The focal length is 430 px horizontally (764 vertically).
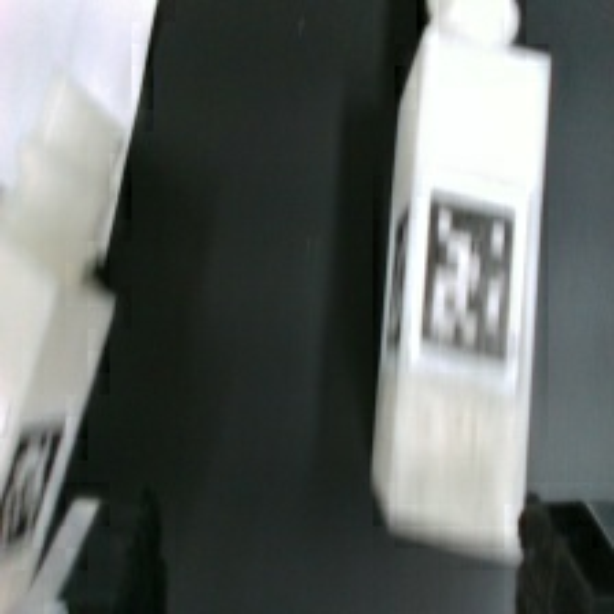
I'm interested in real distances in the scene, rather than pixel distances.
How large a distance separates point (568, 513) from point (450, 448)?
2.6cm

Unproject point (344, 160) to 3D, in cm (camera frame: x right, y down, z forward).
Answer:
(1.0, -2.5, 13.3)

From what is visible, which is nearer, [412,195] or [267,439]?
[412,195]

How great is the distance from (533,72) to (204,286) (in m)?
0.094

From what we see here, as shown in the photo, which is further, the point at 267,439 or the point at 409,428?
the point at 267,439

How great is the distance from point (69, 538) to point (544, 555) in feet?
0.270

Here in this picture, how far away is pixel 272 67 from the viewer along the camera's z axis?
13.4cm

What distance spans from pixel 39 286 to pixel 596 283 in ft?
0.501

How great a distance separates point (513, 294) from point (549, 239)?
0.042 metres

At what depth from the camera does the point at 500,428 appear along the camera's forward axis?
3.88 inches

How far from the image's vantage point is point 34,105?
132 millimetres

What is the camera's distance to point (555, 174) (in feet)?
0.436

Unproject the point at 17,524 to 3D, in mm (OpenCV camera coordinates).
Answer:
(-77, 33, 113)

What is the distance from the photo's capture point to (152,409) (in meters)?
0.130

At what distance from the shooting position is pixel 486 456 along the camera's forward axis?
9.8 centimetres

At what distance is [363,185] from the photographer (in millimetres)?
133

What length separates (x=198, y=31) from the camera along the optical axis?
13.4 centimetres

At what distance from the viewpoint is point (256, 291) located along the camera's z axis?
131 mm

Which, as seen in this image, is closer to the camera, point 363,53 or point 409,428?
point 409,428

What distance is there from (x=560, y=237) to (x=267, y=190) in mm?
89

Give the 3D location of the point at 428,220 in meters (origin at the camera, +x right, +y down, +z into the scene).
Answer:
(0.028, -0.011, 0.102)
